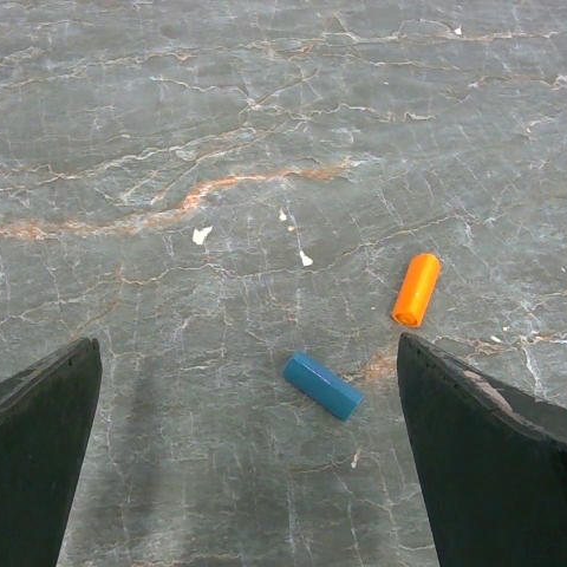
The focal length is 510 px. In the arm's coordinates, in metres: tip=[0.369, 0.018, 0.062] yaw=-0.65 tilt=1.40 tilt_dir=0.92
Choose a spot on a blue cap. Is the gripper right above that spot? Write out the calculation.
Blue cap: pixel (336, 395)
Where the gripper would land: (246, 401)
Gap right in the image ≈ 0.033 m
Gap up in the image ≈ 0.000 m
Image right, in the arm's axes = (cos(yaw), sin(yaw)) = (cos(-0.65), sin(-0.65)) = (0.796, -0.605)
Image up, in the arm's axes = (-sin(yaw), cos(yaw)) = (0.605, 0.796)
Move = gap right · image right + gap up · image up = 0.033 · (0.796, -0.605) + 0.000 · (0.605, 0.796) = (0.026, -0.020) m
Goal = tip + move = (0.369, 0.018) + (0.026, -0.020) = (0.395, -0.002) m
Length of the move = √(0.026² + (-0.020)²) = 0.033 m
Lined up (within 0.02 m)? 0.033 ≥ 0.02, so no
